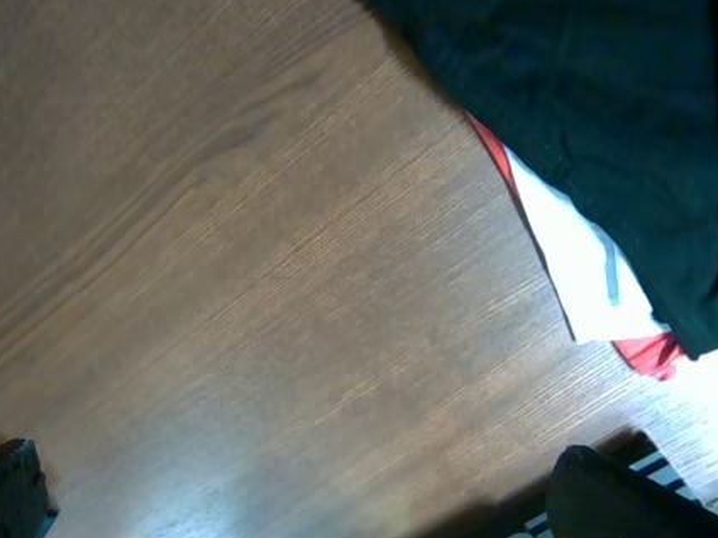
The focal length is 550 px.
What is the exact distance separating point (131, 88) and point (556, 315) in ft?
1.014

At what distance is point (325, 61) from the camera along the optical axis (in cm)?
32.8

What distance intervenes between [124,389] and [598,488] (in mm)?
378

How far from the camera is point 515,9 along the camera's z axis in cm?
30.2

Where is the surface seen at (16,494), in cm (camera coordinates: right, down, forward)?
(-5.4, 3.6, 8.0)

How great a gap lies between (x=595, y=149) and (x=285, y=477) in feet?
1.005

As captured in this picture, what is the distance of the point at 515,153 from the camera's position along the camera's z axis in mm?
322

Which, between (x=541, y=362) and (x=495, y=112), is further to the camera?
(x=541, y=362)

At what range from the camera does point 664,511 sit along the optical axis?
7.3 centimetres

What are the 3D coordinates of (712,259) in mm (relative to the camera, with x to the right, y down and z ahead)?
(197, -5, 331)

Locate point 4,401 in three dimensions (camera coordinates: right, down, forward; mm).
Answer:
(-277, 104, 399)

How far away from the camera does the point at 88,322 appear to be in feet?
1.242

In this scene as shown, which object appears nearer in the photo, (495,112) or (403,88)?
(495,112)

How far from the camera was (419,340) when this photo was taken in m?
0.379

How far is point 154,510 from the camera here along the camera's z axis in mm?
425

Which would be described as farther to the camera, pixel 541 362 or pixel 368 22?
pixel 541 362

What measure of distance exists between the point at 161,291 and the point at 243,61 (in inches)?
6.41

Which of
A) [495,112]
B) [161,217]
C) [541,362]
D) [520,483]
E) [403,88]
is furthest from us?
[520,483]

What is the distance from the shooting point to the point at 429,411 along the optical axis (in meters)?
0.395

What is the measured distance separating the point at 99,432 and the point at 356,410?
0.658ft

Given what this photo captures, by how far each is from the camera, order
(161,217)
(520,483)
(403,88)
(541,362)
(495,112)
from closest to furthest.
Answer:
(495,112)
(403,88)
(161,217)
(541,362)
(520,483)

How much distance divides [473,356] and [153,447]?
0.817 feet

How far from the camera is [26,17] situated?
0.321 m
